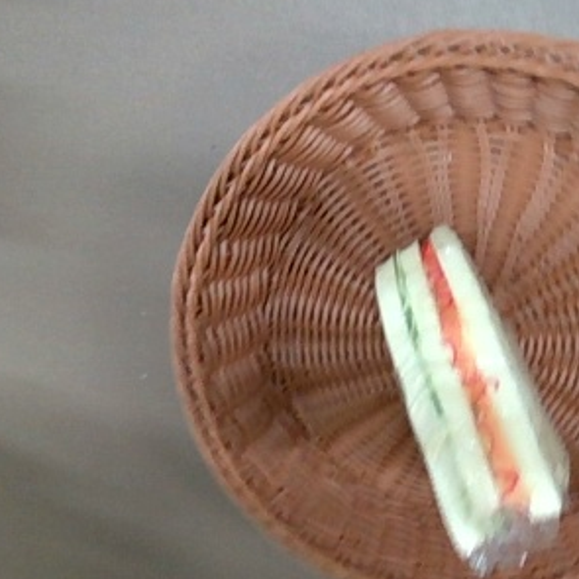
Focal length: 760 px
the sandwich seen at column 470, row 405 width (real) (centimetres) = 6
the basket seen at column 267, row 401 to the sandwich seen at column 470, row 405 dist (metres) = 0.14
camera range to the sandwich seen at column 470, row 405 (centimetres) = 33
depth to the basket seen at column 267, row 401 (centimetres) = 42
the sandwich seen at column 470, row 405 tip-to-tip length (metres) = 0.15
